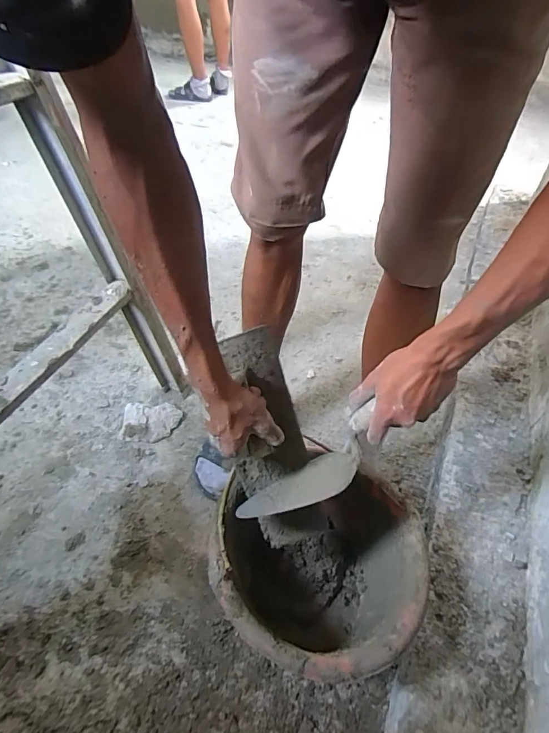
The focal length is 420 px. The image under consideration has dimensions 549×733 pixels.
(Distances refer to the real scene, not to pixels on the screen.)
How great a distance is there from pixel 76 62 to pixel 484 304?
360 mm

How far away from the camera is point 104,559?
27.98 inches

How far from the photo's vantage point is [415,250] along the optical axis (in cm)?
51.0

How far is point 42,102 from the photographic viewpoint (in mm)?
568

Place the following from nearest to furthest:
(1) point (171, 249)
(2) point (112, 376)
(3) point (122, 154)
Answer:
(3) point (122, 154) < (1) point (171, 249) < (2) point (112, 376)

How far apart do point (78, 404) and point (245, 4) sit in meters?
0.785

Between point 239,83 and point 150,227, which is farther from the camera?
point 239,83

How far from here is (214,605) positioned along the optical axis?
25.95 inches

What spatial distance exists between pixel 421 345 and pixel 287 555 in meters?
0.402

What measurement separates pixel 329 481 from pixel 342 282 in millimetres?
926

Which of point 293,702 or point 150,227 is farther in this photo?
point 293,702

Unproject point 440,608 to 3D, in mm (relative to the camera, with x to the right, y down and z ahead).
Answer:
(237, 346, 597)

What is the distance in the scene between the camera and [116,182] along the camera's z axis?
1.129 feet

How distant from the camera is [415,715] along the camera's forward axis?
20.24 inches

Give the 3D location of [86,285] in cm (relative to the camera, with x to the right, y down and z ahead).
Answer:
(-55.9, -24.1, 125.5)

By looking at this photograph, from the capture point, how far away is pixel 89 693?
1.899 feet

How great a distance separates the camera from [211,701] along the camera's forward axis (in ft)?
1.892

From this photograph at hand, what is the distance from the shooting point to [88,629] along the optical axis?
63.4 cm

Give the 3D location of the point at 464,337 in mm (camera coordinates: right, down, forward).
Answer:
(183, -27, 408)

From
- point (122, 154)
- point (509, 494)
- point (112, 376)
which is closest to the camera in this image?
point (122, 154)

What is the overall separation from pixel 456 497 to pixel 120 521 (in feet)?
1.957

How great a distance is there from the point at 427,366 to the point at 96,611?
619mm

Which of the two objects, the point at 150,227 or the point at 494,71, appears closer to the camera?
the point at 150,227
